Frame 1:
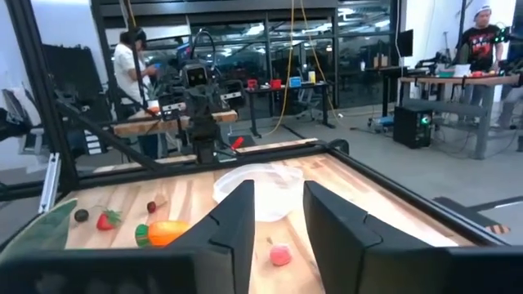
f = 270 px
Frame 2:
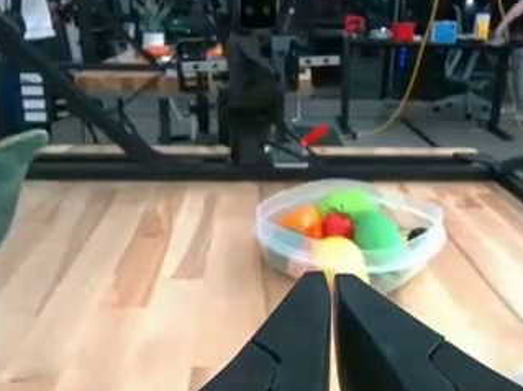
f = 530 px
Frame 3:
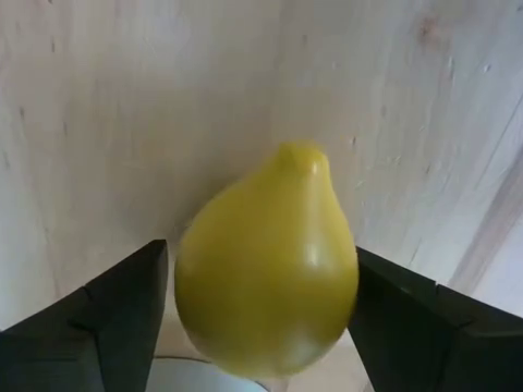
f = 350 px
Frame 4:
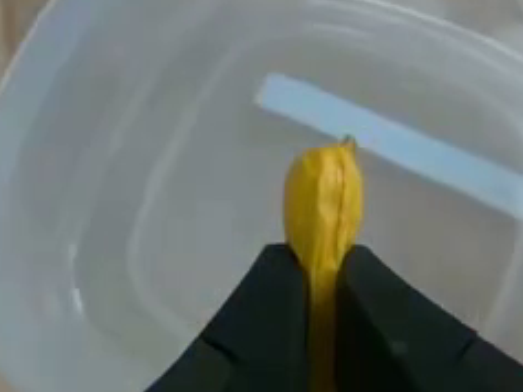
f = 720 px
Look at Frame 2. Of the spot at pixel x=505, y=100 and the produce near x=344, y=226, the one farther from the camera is the spot at pixel x=505, y=100.
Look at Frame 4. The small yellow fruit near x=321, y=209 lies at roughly 0.1 m from the camera.
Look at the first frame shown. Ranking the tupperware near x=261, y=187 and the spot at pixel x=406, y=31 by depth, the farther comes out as the spot at pixel x=406, y=31.
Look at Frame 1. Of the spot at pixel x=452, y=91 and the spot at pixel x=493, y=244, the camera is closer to the spot at pixel x=493, y=244.
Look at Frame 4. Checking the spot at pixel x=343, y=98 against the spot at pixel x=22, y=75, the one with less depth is the spot at pixel x=22, y=75.
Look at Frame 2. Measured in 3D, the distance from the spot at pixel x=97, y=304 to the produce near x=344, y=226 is 0.2 m.
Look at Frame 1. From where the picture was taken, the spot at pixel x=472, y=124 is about 3.0 m away.
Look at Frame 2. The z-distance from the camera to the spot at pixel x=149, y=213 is 0.6 m.
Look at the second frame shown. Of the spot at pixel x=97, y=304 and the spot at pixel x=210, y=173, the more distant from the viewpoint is the spot at pixel x=210, y=173.
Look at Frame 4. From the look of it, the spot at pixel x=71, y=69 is 0.2 m from the camera.
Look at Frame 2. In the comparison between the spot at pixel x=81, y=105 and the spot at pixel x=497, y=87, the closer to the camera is the spot at pixel x=81, y=105.
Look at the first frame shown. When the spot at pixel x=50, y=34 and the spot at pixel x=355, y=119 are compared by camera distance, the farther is the spot at pixel x=355, y=119.
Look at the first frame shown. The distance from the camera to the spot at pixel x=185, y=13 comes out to 4.3 m.
